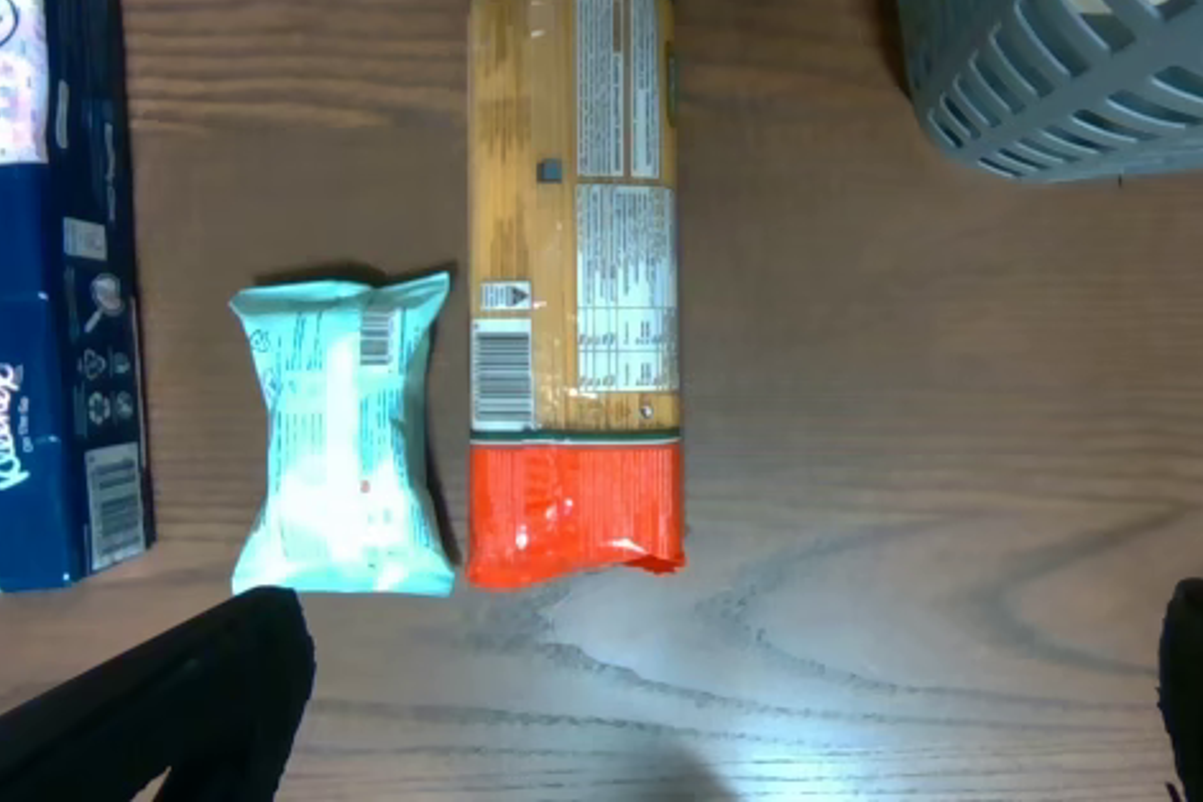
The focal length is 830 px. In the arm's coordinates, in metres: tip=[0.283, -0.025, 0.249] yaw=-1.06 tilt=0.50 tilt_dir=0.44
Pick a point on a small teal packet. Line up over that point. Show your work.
Small teal packet: at (346, 535)
Spot straight below the gripper: (673, 451)
Offset right in the picture ~ -0.126 m
Offset up in the picture ~ -0.034 m
Picture right, in the arm's axes = (cos(yaw), sin(yaw)) = (cos(-1.06), sin(-1.06)) = (0.489, -0.872)
Picture up, in the arm's axes = (-sin(yaw), cos(yaw)) = (0.872, 0.489)
Move = offset right * picture right + offset up * picture up = -0.126 * (0.489, -0.872) + (-0.034) * (0.872, 0.489) = (-0.091, 0.093) m
Target = tip + move = (0.283, -0.025) + (-0.091, 0.093) = (0.192, 0.068) m
Length of the move = sqrt((-0.091)**2 + 0.093**2) = 0.130 m
Lined up before the move (within 0.02 m)? 0.130 >= 0.02, so no
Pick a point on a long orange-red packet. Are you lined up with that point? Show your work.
Long orange-red packet: at (573, 65)
Spot straight below the gripper: (673, 451)
Offset right in the picture ~ -0.041 m
Offset up in the picture ~ 0.148 m
Picture right, in the arm's axes = (cos(yaw), sin(yaw)) = (cos(-1.06), sin(-1.06)) = (0.489, -0.872)
Picture up, in the arm's axes = (-sin(yaw), cos(yaw)) = (0.872, 0.489)
Move = offset right * picture right + offset up * picture up = -0.041 * (0.489, -0.872) + 0.148 * (0.872, 0.489) = (0.109, 0.108) m
Target = tip + move = (0.283, -0.025) + (0.109, 0.108) = (0.392, 0.083) m
Length of the move = sqrt(0.109**2 + 0.108**2) = 0.153 m
Lined up (within 0.02 m)? 0.153 >= 0.02, so no
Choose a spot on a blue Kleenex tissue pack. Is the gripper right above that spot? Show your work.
Blue Kleenex tissue pack: at (11, 379)
Spot straight below the gripper: (673, 451)
Offset right in the picture ~ -0.238 m
Offset up in the picture ~ 0.025 m
Picture right, in the arm's axes = (cos(yaw), sin(yaw)) = (cos(-1.06), sin(-1.06)) = (0.489, -0.872)
Picture up, in the arm's axes = (-sin(yaw), cos(yaw)) = (0.872, 0.489)
Move = offset right * picture right + offset up * picture up = -0.238 * (0.489, -0.872) + 0.025 * (0.872, 0.489) = (-0.095, 0.220) m
Target = tip + move = (0.283, -0.025) + (-0.095, 0.220) = (0.188, 0.195) m
Length of the move = sqrt((-0.095)**2 + 0.220**2) = 0.240 m
Lined up (within 0.02 m)? 0.240 >= 0.02, so no
